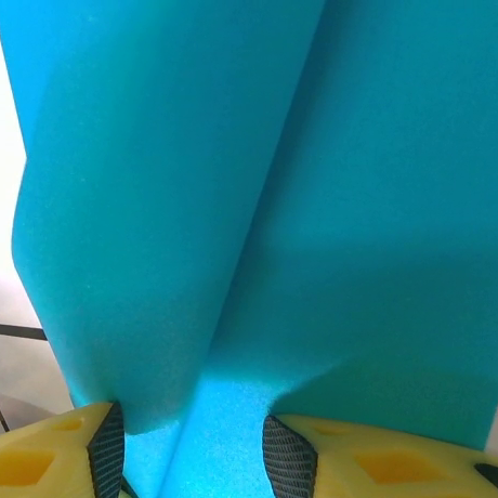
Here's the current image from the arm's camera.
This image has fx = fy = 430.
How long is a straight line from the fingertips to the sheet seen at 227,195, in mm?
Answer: 51
